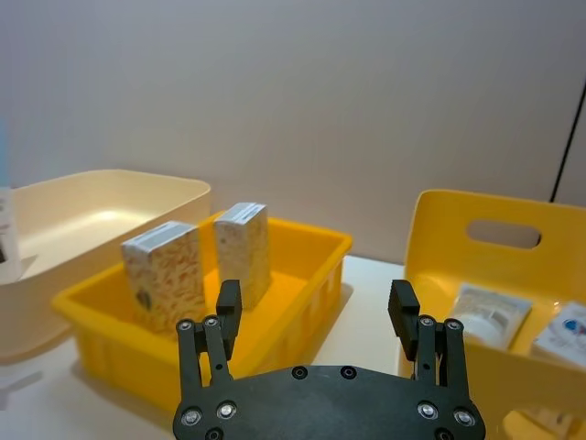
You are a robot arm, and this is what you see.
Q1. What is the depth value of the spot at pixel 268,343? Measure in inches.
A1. about 9.4 in

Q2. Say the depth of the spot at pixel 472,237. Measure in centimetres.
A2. about 45.1 cm

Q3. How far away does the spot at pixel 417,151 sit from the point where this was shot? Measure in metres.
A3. about 0.445 m

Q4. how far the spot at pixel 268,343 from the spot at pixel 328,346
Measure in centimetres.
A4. about 12.4 cm

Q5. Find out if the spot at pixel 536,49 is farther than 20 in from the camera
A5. no

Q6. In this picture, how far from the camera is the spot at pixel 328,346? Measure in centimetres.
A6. about 34.4 cm

